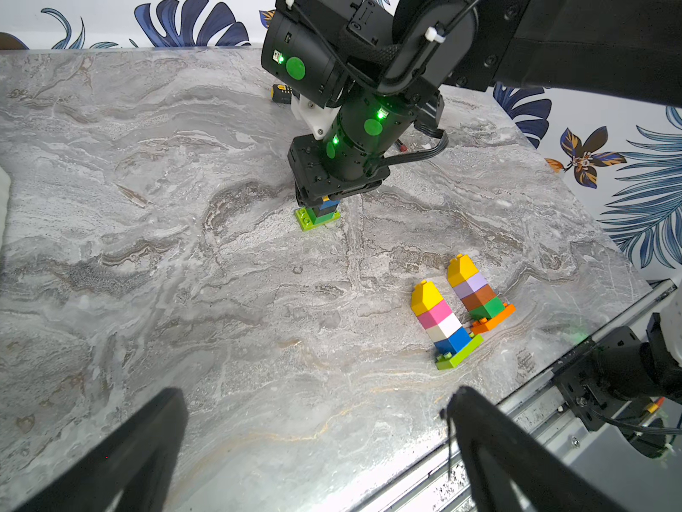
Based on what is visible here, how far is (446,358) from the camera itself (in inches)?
15.23

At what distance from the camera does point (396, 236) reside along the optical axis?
46.5cm

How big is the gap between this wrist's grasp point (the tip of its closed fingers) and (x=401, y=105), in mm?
204

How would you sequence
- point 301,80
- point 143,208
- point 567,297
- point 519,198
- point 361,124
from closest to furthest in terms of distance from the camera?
1. point 301,80
2. point 361,124
3. point 143,208
4. point 567,297
5. point 519,198

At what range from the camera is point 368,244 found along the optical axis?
1.455 feet

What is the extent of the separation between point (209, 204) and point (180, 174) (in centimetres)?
6.5

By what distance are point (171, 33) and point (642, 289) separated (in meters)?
0.99

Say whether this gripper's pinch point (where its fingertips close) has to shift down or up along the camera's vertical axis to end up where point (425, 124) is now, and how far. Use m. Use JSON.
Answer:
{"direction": "up", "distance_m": 0.142}

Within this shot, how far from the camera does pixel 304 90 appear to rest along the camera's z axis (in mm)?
227

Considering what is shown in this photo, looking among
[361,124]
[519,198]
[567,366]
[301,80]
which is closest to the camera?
[301,80]

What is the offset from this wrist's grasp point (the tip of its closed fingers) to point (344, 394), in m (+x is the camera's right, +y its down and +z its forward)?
(0.010, 0.107, 0.250)

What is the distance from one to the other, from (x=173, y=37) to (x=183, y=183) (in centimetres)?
33.1

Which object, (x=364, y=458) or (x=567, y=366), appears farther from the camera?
(x=567, y=366)

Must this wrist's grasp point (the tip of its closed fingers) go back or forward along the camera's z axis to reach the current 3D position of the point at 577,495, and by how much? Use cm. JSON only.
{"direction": "back", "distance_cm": 3.4}

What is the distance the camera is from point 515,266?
0.51 meters

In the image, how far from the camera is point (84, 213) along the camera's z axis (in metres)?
0.34

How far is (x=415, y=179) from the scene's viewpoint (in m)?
0.53

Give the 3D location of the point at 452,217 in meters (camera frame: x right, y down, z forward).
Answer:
(0.194, -0.065, 0.517)

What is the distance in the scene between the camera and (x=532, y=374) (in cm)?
43.6

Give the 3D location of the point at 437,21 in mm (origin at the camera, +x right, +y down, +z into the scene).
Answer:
(60, -137, 177)

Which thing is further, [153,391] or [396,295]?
[396,295]

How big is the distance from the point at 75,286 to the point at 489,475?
0.41 metres

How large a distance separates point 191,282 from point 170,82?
1.147ft

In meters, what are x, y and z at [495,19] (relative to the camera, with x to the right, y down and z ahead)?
(0.091, -0.131, 0.170)

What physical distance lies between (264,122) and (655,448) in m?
0.71

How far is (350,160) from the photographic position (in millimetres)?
279

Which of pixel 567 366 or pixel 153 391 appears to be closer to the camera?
pixel 153 391
